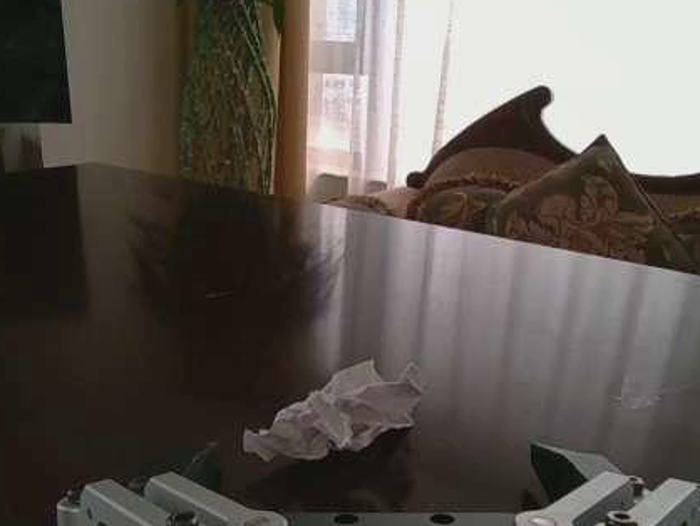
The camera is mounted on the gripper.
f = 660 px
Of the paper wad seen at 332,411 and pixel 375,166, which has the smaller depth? paper wad seen at 332,411
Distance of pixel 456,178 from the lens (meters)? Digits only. 1.58
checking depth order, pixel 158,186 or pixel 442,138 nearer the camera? pixel 158,186
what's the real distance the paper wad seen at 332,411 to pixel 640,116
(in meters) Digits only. 2.14
